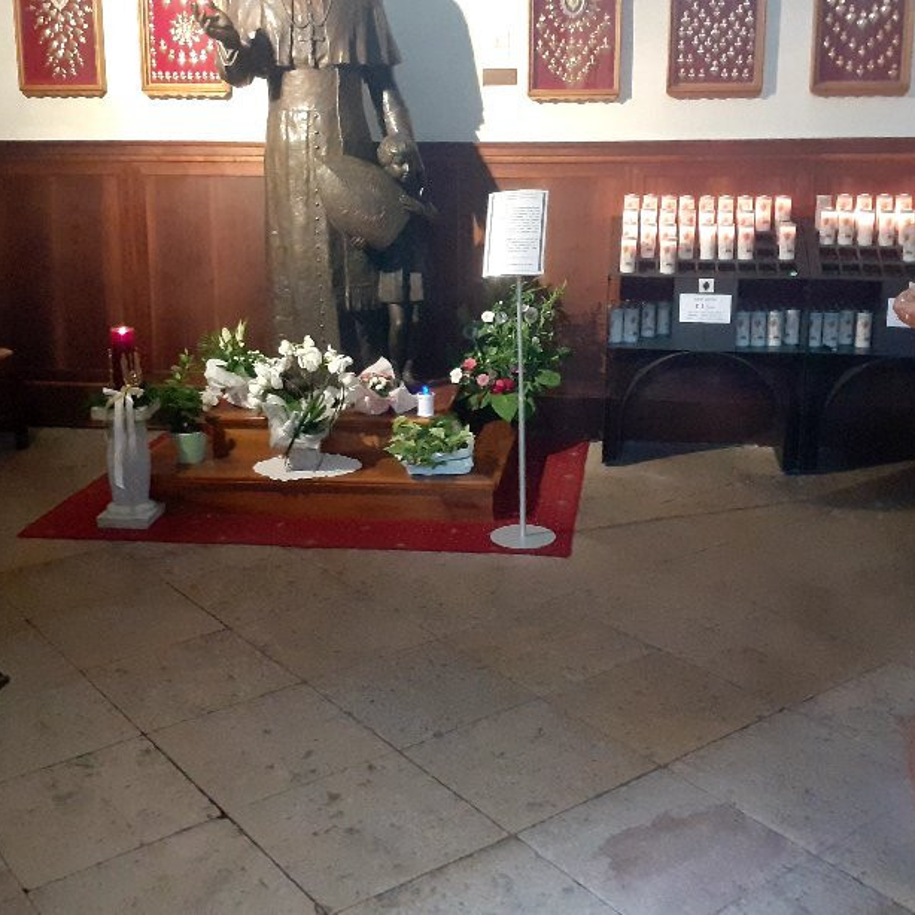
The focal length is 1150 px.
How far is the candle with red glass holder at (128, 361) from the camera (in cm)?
457.0
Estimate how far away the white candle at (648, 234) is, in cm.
500.8
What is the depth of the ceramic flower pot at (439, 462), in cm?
447.7
